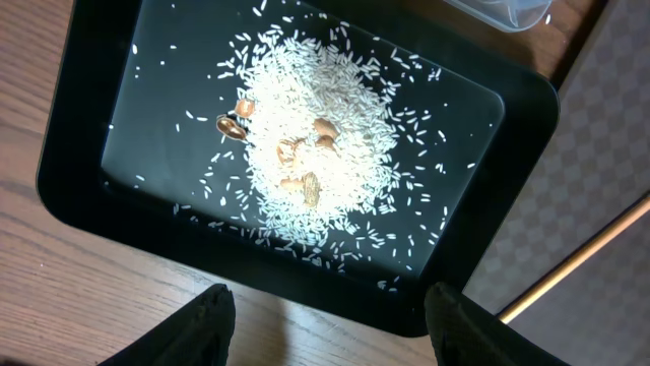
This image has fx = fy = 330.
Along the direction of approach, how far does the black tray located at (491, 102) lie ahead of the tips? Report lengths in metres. ~0.158 m
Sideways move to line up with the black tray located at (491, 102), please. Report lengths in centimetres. 11.3 cm to the right
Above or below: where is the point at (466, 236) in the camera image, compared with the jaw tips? above
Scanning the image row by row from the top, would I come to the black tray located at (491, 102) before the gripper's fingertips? yes
